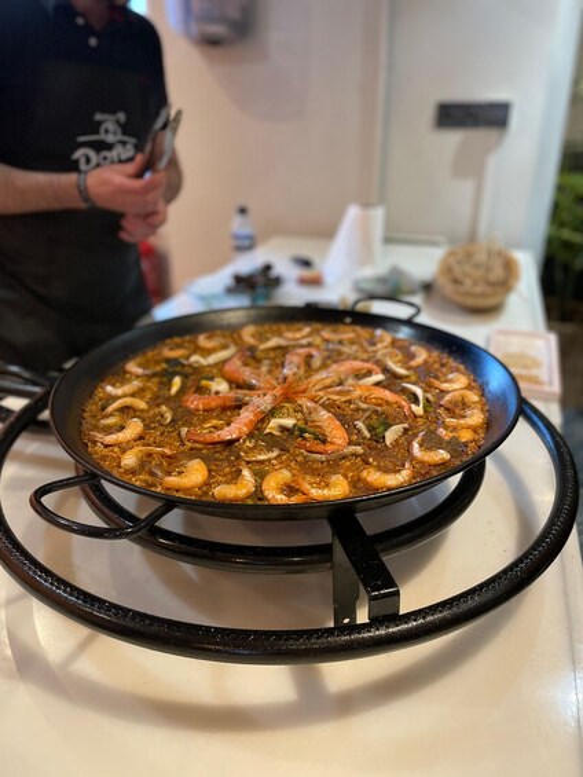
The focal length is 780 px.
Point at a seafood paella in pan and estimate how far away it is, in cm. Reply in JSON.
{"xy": [285, 414], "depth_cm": 83.4}
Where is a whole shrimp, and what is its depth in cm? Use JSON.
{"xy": [239, 421], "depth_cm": 81.0}
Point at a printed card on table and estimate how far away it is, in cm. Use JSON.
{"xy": [530, 360], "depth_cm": 110.4}
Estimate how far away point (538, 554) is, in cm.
67.1
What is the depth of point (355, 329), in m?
1.040
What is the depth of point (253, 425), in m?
0.816
